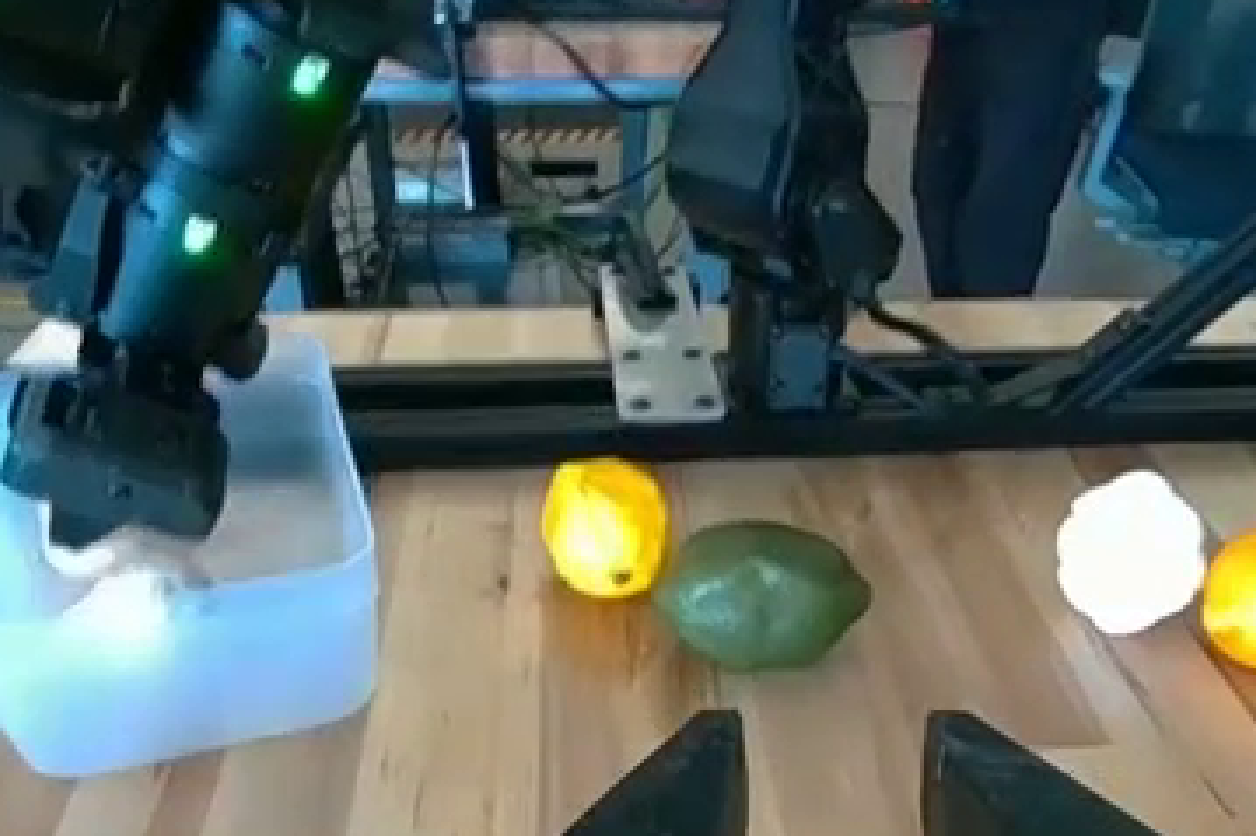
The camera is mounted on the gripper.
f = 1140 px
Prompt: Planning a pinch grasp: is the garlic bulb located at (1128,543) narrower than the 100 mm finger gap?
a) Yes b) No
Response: a

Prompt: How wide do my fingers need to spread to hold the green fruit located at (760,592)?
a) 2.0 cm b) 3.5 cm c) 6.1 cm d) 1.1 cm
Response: c

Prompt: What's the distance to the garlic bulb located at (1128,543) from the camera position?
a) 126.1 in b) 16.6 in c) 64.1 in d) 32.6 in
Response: b

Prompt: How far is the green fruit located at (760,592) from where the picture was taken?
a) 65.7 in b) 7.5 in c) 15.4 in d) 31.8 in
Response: c

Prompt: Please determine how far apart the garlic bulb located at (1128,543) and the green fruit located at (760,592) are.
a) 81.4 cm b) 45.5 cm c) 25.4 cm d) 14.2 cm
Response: d

